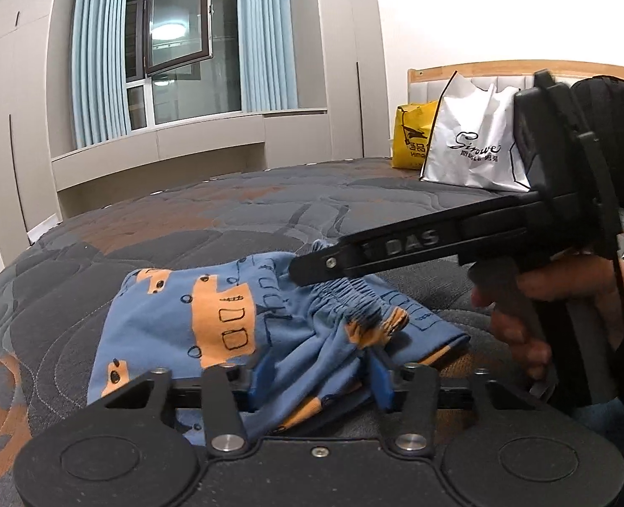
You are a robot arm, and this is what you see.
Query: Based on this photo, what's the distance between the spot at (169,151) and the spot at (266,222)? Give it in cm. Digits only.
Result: 141.1
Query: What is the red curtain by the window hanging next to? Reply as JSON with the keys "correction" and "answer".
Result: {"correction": "The curtains are light blue, not red.", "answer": "They hang on either side of the window."}
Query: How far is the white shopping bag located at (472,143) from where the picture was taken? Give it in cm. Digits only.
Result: 71.8
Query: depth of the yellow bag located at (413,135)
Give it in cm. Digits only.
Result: 96.8
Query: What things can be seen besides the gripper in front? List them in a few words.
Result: Folded blue clothing, hand-held black device, two bags, black backpack-like item, curtains, window
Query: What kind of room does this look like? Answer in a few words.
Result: A bedroom
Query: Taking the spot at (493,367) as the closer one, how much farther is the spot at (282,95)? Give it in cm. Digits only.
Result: 204.8
